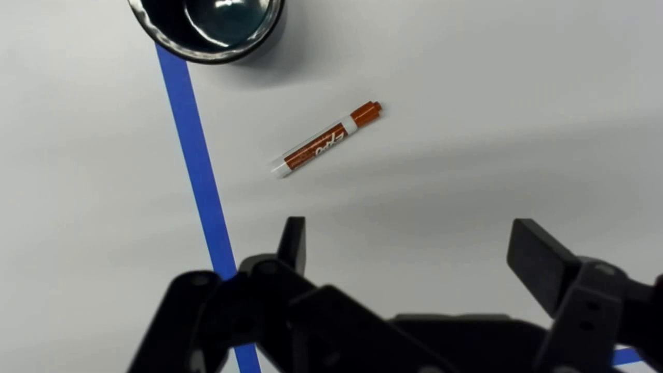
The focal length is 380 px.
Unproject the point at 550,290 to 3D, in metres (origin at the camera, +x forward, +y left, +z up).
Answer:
(0.129, -0.074, -0.035)

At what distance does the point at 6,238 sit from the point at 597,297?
1.613ft

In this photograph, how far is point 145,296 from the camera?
41.4 centimetres

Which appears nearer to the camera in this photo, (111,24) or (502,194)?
(111,24)

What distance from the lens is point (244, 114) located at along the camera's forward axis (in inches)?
14.38

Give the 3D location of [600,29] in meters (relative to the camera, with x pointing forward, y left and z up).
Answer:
(0.361, -0.255, 0.149)

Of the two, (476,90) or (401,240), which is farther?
(401,240)

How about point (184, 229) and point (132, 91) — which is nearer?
point (132, 91)

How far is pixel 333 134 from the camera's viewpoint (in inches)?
14.58

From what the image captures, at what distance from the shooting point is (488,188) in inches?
15.77

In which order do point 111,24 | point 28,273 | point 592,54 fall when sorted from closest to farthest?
point 111,24, point 592,54, point 28,273

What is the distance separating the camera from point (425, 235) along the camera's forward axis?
412 millimetres

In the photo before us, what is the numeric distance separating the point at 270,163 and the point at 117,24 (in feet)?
0.593

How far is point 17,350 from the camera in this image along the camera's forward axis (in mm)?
425

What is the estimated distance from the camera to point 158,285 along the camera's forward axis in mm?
412

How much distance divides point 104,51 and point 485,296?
0.463m

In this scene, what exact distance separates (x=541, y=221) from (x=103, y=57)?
1.530ft

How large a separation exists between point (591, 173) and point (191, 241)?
42.6cm

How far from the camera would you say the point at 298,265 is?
13.3 centimetres

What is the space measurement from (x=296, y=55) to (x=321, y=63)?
2.5 centimetres

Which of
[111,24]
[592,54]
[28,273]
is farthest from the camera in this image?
[28,273]

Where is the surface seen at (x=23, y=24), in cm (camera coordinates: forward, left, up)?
(33.4, 26.8, 14.1)

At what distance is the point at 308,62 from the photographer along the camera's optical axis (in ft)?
1.167
